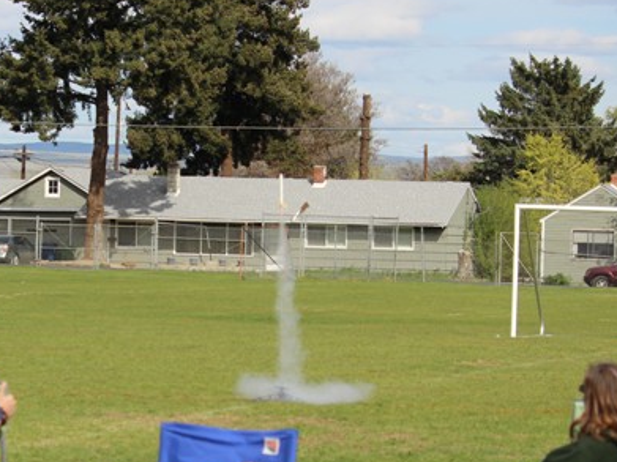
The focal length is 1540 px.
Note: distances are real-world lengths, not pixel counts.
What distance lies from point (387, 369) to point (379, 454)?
710 centimetres

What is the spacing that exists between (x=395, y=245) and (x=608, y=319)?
3576 cm

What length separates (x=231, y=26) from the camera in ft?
225

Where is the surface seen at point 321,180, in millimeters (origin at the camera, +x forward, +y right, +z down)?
(73137, 584, -2375)

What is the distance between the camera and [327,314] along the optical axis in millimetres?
31133

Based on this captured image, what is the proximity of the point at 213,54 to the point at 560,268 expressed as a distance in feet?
58.2

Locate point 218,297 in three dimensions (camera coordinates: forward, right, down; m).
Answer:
(36.83, -2.14, 1.58)

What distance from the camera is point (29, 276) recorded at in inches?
1771

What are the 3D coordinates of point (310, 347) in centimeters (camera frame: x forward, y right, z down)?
(2194, 2, 166)

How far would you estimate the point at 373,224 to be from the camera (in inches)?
2605

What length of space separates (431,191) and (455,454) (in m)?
60.9

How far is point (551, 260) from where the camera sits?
58.7 metres

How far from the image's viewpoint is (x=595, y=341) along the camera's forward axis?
25.4 metres

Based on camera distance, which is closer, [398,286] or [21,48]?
[398,286]

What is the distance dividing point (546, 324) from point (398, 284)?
1942 centimetres

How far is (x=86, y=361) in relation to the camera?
18.3m

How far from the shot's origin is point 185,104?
66.0 meters

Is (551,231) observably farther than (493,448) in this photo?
Yes

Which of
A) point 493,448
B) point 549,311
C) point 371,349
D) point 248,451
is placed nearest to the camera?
point 248,451

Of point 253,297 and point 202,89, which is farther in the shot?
point 202,89

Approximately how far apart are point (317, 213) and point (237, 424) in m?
57.8

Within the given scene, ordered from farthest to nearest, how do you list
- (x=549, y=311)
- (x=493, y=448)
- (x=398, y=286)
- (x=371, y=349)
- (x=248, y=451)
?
(x=398, y=286)
(x=549, y=311)
(x=371, y=349)
(x=493, y=448)
(x=248, y=451)

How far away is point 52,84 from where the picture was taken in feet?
199
